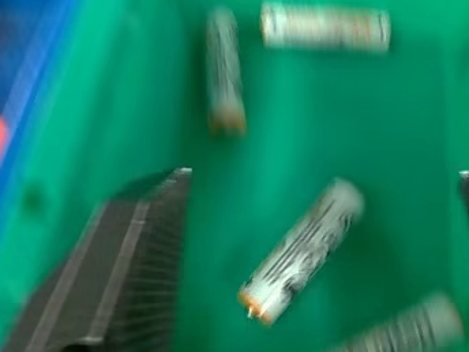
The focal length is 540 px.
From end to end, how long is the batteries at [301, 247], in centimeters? 6.4
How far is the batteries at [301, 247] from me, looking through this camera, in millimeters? 195
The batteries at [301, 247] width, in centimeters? 1.7
